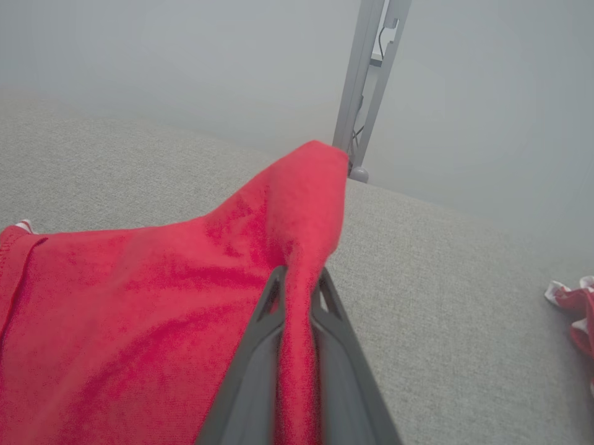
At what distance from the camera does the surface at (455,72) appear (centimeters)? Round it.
51 cm
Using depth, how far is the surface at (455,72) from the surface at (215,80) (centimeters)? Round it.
45 cm
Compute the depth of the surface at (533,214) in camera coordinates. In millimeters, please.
583 mm
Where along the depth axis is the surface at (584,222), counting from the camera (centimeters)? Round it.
56 cm
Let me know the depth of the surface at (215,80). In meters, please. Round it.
0.64 m
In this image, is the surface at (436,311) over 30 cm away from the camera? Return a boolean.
false
